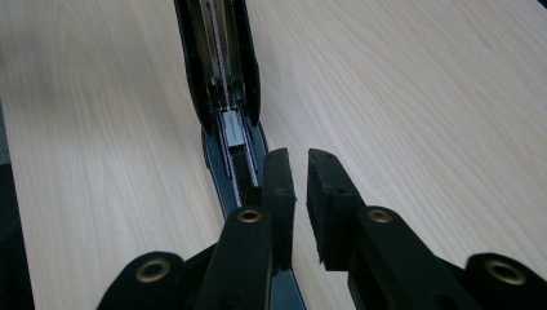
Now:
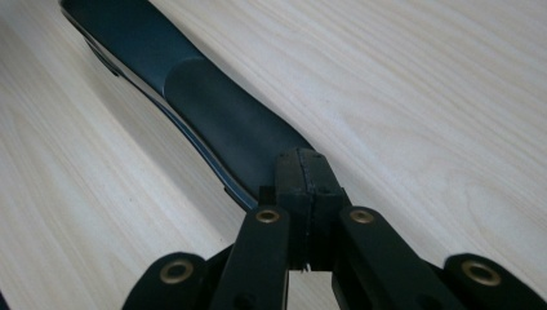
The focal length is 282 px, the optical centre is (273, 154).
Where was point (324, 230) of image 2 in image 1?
on the gripper
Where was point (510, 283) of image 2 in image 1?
on the gripper
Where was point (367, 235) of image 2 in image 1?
on the gripper
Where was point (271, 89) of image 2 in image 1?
hidden
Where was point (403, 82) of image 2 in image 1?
hidden
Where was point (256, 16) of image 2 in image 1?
[345, 157]
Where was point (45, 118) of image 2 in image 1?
[133, 185]
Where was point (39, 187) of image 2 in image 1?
[109, 256]
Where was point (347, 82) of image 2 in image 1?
hidden
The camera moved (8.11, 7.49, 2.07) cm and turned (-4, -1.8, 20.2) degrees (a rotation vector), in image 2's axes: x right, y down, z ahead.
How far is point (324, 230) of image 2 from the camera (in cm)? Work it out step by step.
Same point in image 1: it moves with the camera, so can't triangulate
Estimated depth ≈ 8.1 cm
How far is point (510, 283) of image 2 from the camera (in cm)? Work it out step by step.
Same point in image 1: it moves with the camera, so can't triangulate
Estimated depth ≈ 5.4 cm
